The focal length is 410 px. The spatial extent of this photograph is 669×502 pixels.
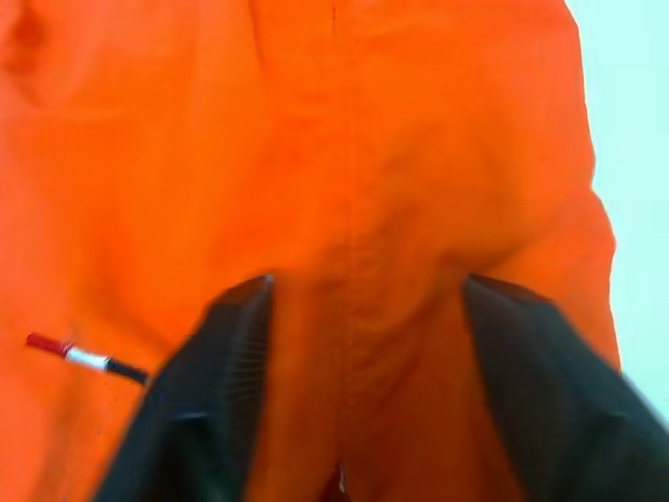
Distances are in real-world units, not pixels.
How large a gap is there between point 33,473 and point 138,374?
3.1 centimetres

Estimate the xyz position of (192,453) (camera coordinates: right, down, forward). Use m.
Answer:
(-0.021, 0.030, 0.061)

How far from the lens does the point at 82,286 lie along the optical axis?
10.0 centimetres

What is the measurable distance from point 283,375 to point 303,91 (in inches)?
2.80

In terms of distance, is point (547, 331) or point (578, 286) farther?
point (578, 286)

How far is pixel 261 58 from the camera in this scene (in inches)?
4.37

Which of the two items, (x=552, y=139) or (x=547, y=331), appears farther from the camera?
(x=552, y=139)

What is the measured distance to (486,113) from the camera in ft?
0.35

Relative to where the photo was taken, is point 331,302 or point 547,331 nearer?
point 547,331

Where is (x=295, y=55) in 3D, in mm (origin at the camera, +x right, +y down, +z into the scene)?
(-11, -53, 109)

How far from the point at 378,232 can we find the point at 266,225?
2.8 centimetres

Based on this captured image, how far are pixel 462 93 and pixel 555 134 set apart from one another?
0.03 meters

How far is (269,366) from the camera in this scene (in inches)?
3.55

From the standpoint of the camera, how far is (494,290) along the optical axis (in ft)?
0.28

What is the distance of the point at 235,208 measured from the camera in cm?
10.2

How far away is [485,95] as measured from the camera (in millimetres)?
107

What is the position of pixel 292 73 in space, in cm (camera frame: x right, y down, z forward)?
(-1.1, -4.7, 10.8)

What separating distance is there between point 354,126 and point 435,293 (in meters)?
0.05

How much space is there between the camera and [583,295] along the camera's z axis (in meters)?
0.10

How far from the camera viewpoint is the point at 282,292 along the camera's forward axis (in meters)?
0.10

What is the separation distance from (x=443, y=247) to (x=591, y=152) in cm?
4.8
